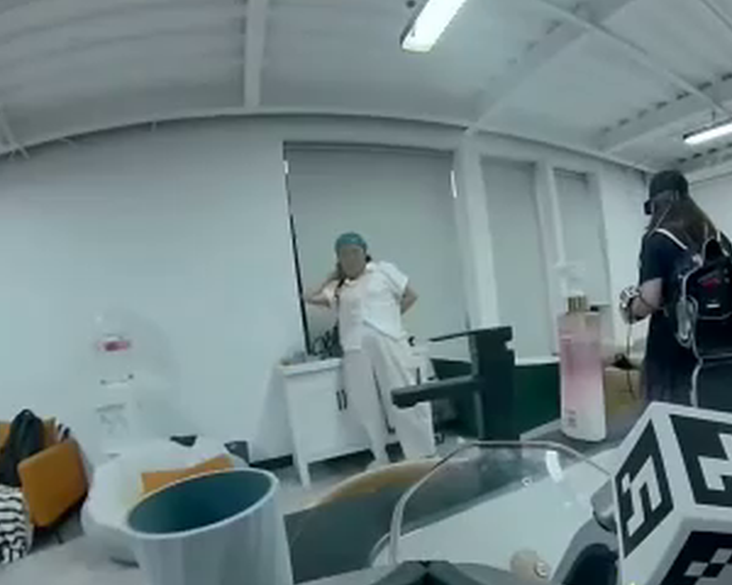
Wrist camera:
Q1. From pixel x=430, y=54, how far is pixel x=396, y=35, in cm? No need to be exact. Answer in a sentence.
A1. The distance separating pixel x=430, y=54 and pixel x=396, y=35 is roughly 35 cm.

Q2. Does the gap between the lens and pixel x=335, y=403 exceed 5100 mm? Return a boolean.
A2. False

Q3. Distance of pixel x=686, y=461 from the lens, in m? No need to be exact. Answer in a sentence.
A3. The range from the camera to pixel x=686, y=461 is 0.10 m.

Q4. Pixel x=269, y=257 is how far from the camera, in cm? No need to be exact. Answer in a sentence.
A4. Looking through the camera, pixel x=269, y=257 is about 294 cm away.

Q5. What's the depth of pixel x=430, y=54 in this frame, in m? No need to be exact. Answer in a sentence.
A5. From the viewpoint of this photo, pixel x=430, y=54 is 2.63 m away.

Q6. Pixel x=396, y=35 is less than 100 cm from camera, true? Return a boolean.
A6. False

